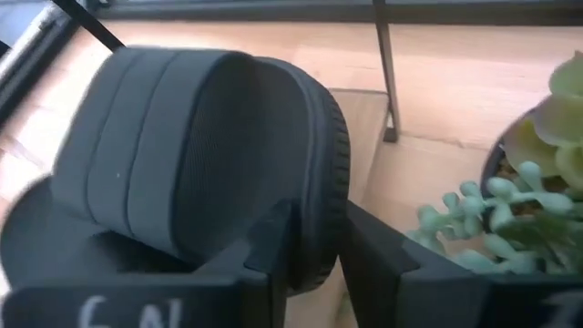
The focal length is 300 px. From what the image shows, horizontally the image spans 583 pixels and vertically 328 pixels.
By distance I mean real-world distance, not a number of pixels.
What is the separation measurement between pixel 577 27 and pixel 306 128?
20.0 centimetres

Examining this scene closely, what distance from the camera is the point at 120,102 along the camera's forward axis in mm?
106

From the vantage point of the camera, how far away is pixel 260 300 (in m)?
0.047

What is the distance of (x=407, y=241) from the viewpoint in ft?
0.228

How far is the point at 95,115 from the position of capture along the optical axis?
0.362 ft

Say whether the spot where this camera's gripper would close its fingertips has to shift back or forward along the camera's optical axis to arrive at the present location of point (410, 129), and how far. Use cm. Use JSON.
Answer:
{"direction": "forward", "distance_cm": 8.4}

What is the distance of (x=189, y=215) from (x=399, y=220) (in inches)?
4.95

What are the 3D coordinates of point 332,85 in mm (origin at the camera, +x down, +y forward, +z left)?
(-60, 231, -33)

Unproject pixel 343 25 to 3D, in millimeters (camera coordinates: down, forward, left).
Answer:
(-117, 253, -47)

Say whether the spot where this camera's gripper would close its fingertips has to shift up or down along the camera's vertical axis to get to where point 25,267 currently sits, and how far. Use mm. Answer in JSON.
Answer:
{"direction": "down", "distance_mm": 42}

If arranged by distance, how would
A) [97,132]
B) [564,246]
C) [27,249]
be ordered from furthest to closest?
[27,249], [97,132], [564,246]

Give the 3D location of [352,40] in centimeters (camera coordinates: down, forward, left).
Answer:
(-9.9, 24.2, -5.2)

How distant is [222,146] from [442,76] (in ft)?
0.553

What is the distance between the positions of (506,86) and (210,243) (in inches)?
7.54

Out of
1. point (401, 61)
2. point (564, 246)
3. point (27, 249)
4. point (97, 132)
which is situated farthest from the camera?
point (401, 61)

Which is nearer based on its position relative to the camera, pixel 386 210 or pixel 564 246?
pixel 564 246

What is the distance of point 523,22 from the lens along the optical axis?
0.624 feet

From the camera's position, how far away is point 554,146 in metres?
0.097

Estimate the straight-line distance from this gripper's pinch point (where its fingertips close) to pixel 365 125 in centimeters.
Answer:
7.0

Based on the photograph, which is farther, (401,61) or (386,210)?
(401,61)

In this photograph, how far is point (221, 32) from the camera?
0.322 metres

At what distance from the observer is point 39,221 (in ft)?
0.580

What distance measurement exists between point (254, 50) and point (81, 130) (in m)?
0.204

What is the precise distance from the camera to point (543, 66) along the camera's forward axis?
174 millimetres

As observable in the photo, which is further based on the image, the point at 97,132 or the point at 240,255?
the point at 97,132

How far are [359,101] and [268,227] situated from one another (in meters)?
0.113

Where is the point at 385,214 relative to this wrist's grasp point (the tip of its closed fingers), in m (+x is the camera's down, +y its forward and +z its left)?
(0.014, 0.069, -0.048)
